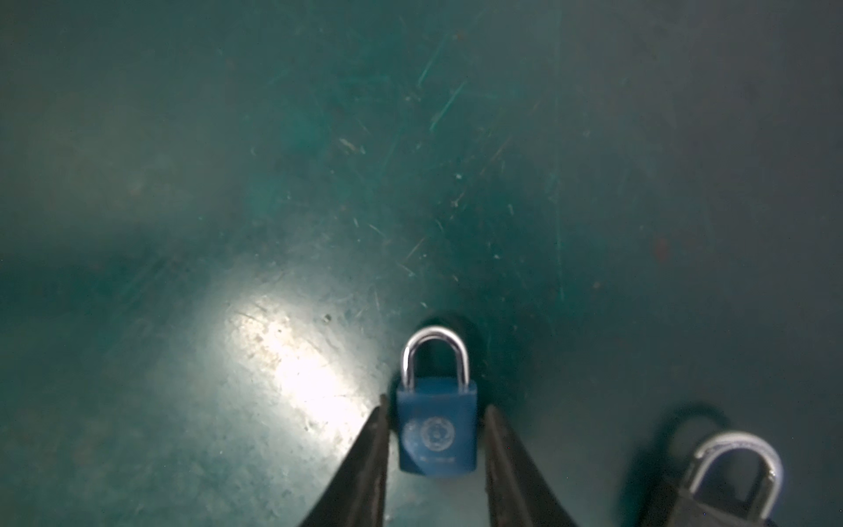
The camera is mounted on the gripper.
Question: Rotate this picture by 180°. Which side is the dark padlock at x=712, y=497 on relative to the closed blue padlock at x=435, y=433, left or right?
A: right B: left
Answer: B

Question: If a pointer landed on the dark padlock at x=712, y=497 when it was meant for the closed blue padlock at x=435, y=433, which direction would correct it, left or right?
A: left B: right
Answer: A

